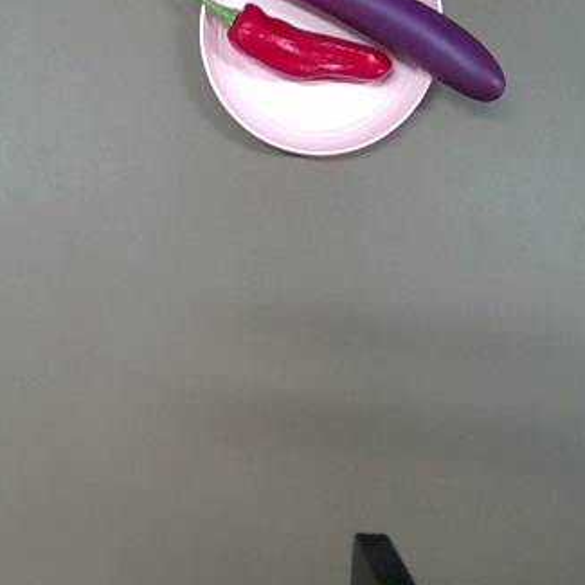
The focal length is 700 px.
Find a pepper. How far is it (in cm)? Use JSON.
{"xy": [296, 51], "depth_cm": 55.2}
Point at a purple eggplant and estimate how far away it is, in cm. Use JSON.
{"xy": [371, 6], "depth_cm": 53.5}
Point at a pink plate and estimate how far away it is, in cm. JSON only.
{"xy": [323, 117], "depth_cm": 59.0}
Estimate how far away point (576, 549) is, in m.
0.653
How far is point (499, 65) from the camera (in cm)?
59.3
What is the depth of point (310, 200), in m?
0.607
